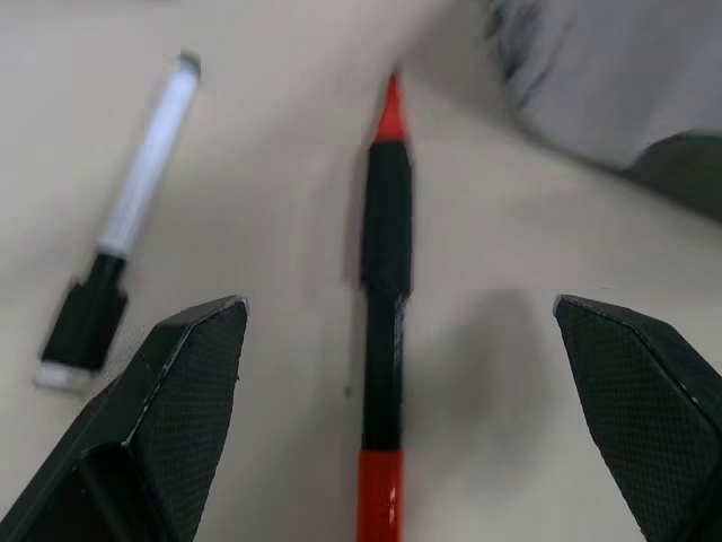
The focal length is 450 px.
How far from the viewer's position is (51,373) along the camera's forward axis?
0.120 meters

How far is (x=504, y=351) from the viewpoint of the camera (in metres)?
0.107

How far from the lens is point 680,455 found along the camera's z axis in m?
0.062

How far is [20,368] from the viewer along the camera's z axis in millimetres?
122

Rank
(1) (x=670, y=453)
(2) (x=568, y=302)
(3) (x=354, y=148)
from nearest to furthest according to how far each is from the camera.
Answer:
(1) (x=670, y=453) → (2) (x=568, y=302) → (3) (x=354, y=148)

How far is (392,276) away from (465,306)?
0.020 meters

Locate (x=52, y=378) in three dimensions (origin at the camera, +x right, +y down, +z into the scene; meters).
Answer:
(-0.084, 0.029, 0.119)

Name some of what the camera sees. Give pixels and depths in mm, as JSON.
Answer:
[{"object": "white marker", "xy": [125, 220], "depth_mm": 132}]

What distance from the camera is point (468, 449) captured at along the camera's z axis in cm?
10.2

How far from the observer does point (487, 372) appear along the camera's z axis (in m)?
0.107

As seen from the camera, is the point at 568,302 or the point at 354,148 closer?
the point at 568,302

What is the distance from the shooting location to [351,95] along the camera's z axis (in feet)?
0.455

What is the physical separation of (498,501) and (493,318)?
0.041 metres

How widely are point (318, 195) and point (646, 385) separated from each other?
92 millimetres

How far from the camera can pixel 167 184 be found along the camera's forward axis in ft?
0.447

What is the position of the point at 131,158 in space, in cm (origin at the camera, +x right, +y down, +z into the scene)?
(-7.4, -3.7, 14.1)

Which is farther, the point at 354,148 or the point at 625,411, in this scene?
the point at 354,148
